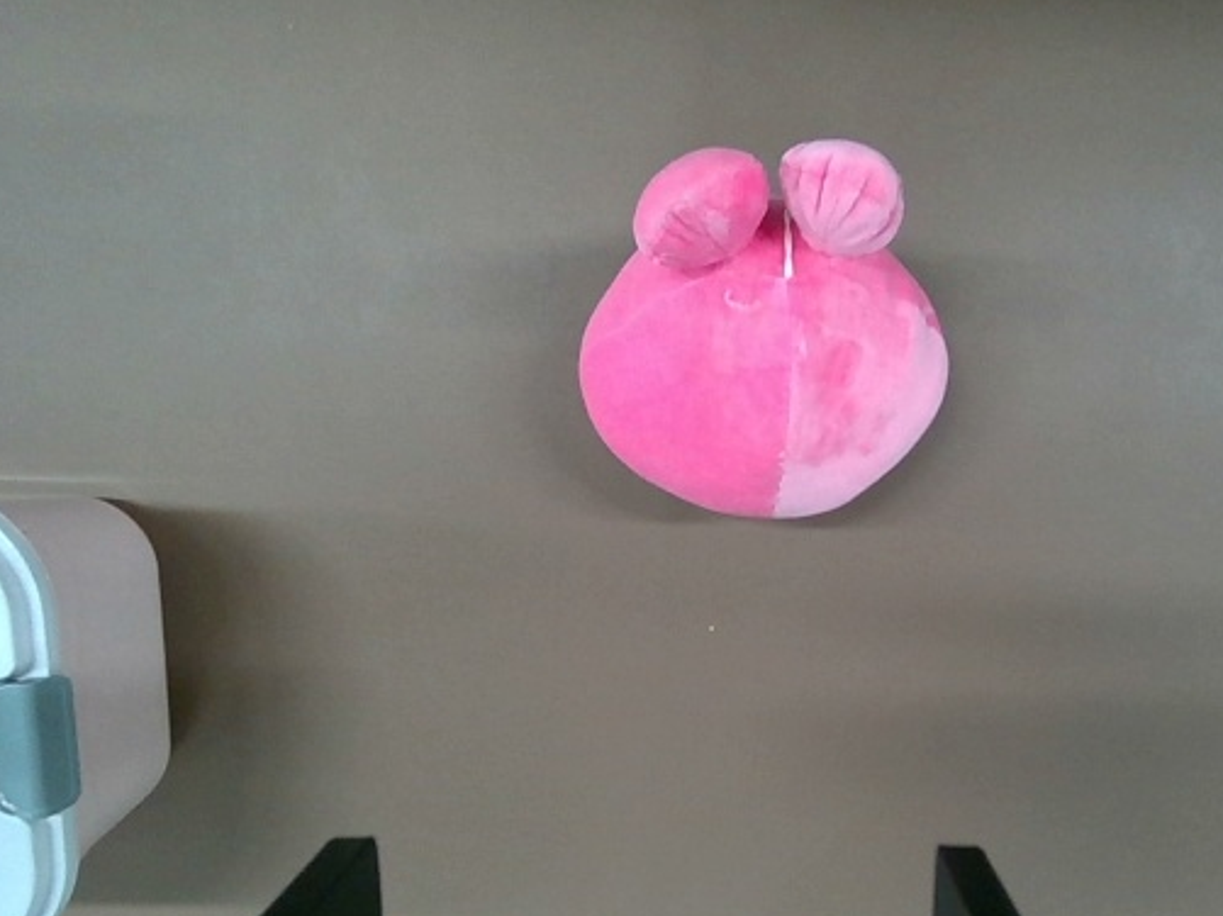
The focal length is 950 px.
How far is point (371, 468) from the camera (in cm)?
56.4
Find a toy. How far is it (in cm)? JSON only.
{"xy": [763, 352], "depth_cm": 41.9}
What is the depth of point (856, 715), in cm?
59.1
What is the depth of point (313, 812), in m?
0.596
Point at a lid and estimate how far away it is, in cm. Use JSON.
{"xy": [10, 758], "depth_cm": 42.1}
